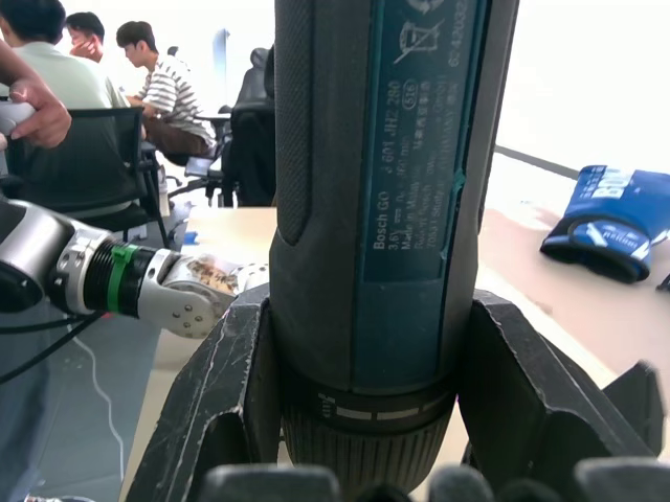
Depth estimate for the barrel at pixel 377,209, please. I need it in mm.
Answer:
59 mm
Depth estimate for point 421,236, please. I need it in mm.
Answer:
61 mm
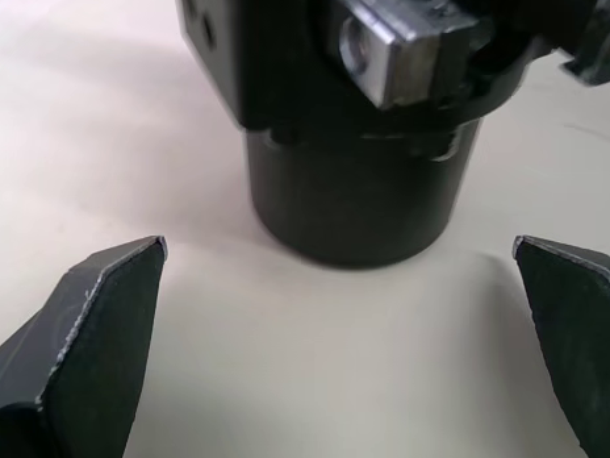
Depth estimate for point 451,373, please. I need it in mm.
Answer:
99 mm
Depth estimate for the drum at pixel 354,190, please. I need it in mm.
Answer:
96 mm
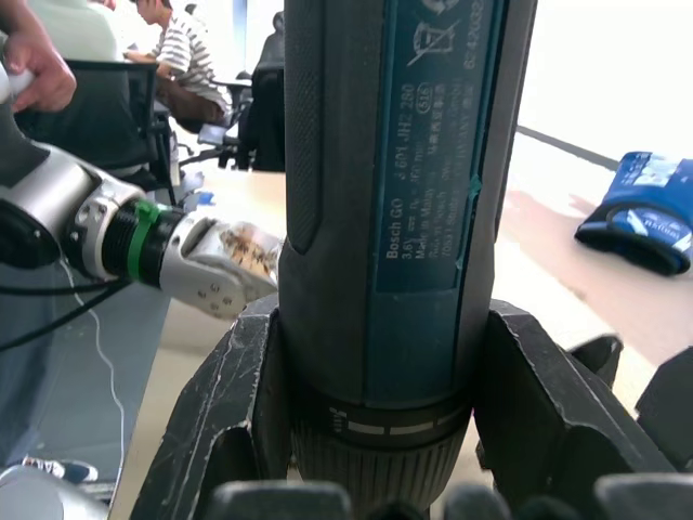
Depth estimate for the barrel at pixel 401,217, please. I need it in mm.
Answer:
59 mm
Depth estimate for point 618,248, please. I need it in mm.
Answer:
593 mm
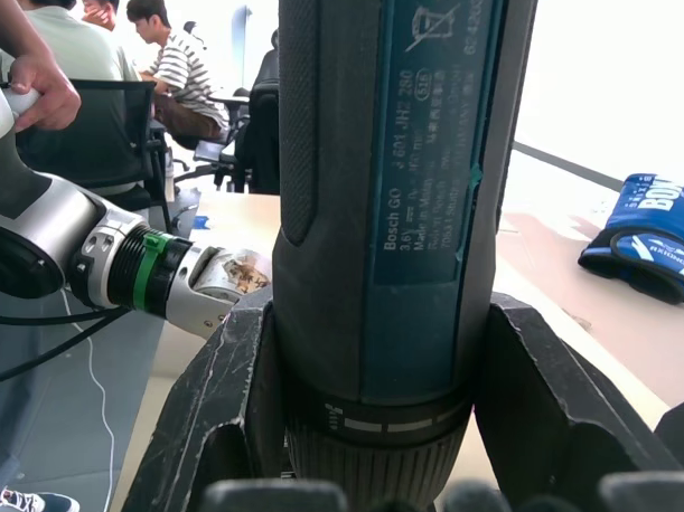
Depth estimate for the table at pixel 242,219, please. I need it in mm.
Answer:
612 mm
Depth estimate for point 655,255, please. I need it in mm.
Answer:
543 mm
